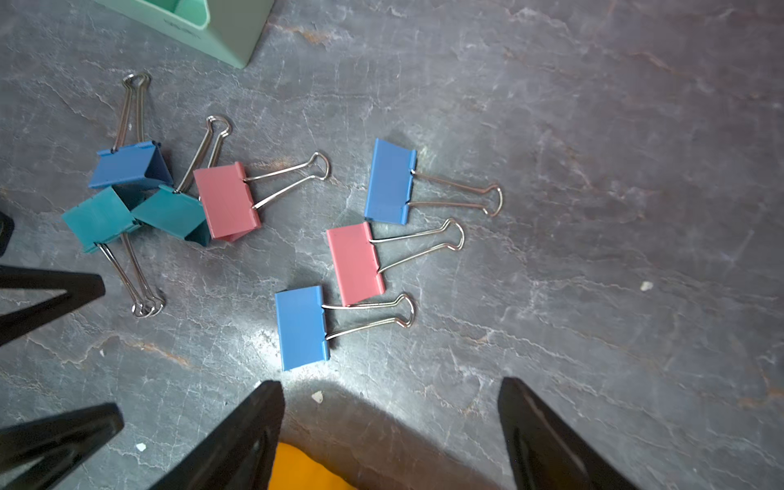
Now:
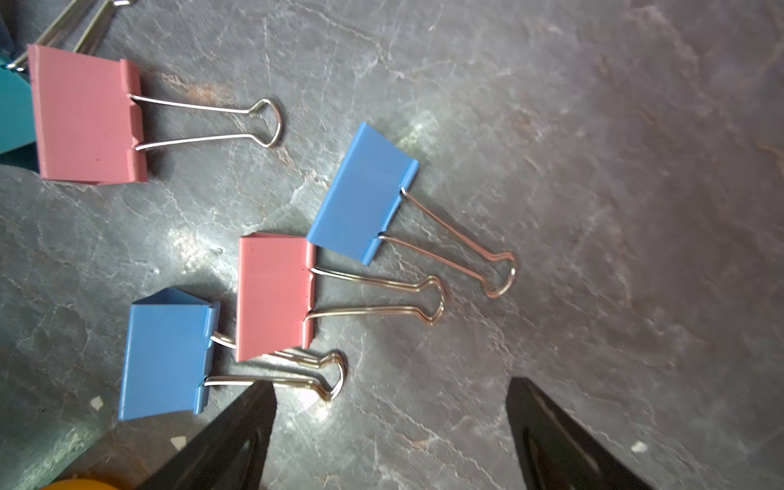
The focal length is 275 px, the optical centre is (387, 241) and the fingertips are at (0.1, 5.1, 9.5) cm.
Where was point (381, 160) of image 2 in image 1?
[392, 157]
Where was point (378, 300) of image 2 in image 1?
[420, 248]
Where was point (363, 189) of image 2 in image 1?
[387, 179]
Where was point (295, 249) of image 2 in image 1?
[359, 230]
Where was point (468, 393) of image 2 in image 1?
[503, 290]
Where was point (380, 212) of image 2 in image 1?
[402, 189]
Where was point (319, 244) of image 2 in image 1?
[372, 220]
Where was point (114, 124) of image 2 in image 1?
[239, 198]
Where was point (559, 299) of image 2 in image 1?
[540, 201]
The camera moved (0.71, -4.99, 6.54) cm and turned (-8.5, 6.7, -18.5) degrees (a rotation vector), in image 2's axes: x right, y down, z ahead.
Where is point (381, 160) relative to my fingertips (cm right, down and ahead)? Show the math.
Same point in image 1: (392, 157)
Lens distortion: small, but non-square pixels can throw off triangulation
Depth ≈ 12.0 cm
Right of the camera ≈ -0.3 cm
Down from the camera ≈ -3.3 cm
From the fingertips = (right, down, depth) - fingertips = (-0.3, -3.3, 12.0) - (0.1, 5.1, 9.5) = (-0.4, -8.4, 2.5) cm
Would the fingertips close on that exact spot? no
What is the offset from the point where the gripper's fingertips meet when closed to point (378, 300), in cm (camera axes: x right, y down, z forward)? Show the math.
Same point in image 1: (420, 248)
Lens distortion: small
With the camera's turn undone = (420, 248) rotated by (8.5, -6.7, 18.5) degrees = (391, 213)
Parallax in y = 213 - 300 = -87 px
Pixels from centre = 213 - 241 = -28 px
Depth = (focal length · move down - pixels from centre · move ahead) / parallax = (275 · (-4.99) - (-28) · 6.54) / (-87) = (-1372.25 - (-183.12)) / (-87) = -1189.13 / (-87) = 13.7 cm
Right of the camera ≈ -0.4 cm
Down from the camera ≈ 2.7 cm
From the fingertips = (right, down, depth) - fingertips = (-0.4, 2.7, 13.7) - (0.1, 5.1, 9.5) = (-0.5, -2.4, 4.2) cm
Would the fingertips close on that exact spot? no
